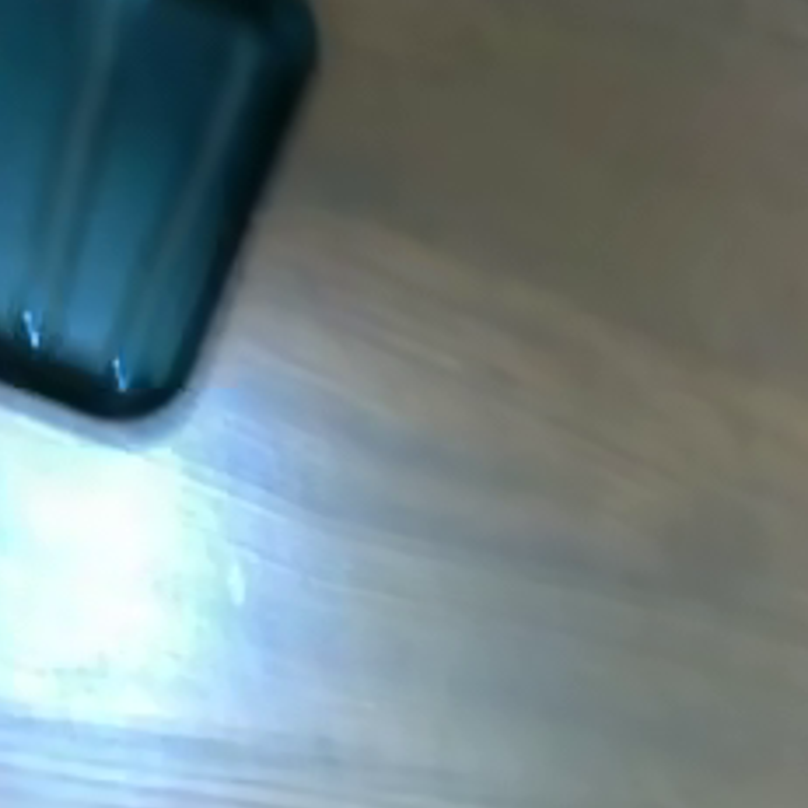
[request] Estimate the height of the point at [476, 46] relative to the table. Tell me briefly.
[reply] Its height is 0.0 cm.
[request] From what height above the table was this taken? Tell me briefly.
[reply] The camera is at 36.0 cm.
